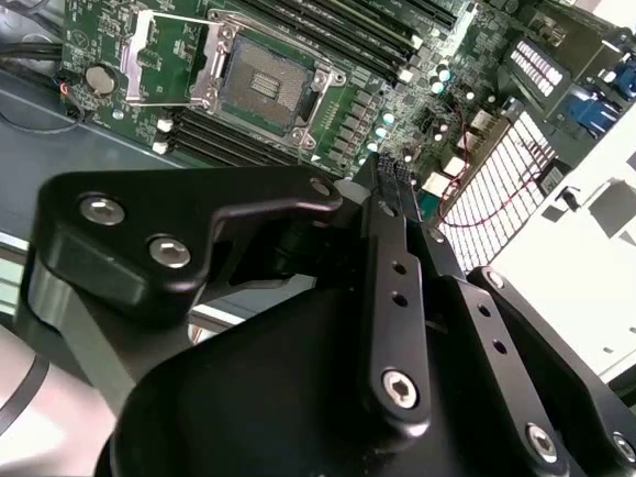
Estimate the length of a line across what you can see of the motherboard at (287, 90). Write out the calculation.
Physical size ≈ 31.8 cm
Edges: (71, 90), (493, 90)
Size in the image = 493 - 71 = 422 px
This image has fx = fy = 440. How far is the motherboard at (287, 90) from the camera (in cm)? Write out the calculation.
Depth = focal length × physical size / size in the image = 440 × 31.8 / 422 = 33.2 cm
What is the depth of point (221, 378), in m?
0.064
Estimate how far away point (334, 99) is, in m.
0.325
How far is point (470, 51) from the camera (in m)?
0.300
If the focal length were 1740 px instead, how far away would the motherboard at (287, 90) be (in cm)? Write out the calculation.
Depth = focal length × physical size / size in the image = 1740 × 31.8 / 422 = 131.1 cm
